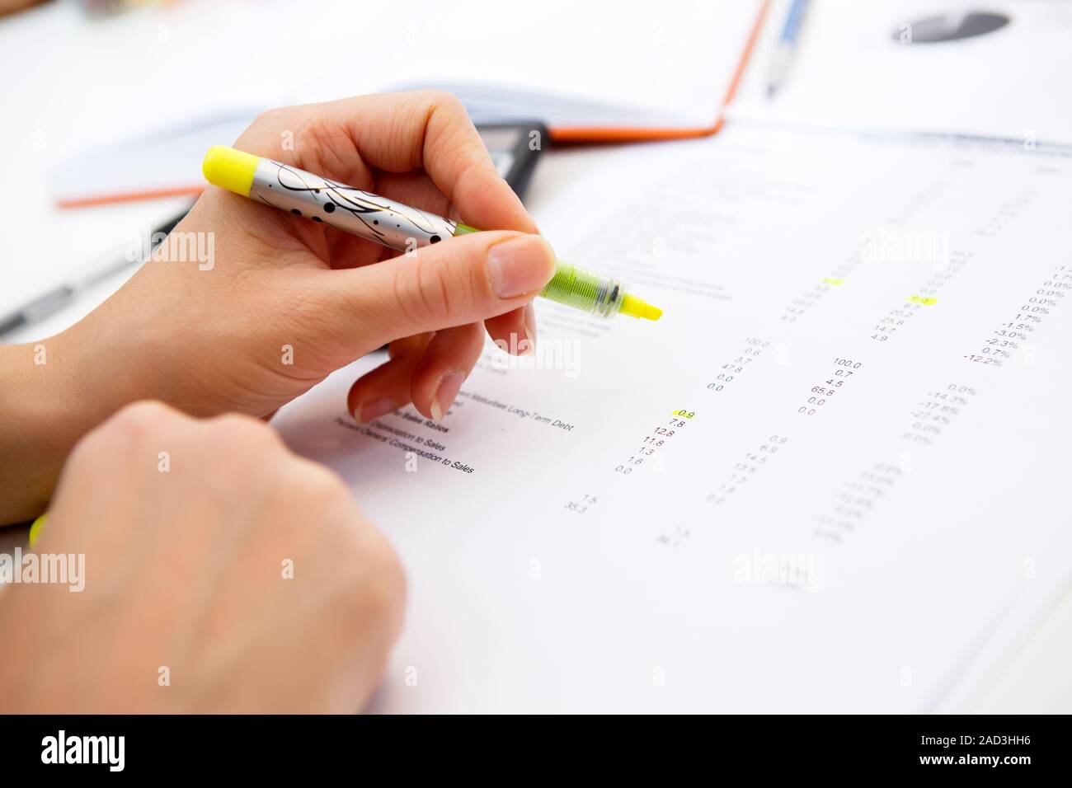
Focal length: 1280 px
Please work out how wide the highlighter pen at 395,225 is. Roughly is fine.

1cm

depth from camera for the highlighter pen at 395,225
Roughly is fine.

33cm

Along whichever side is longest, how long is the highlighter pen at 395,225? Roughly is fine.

12cm

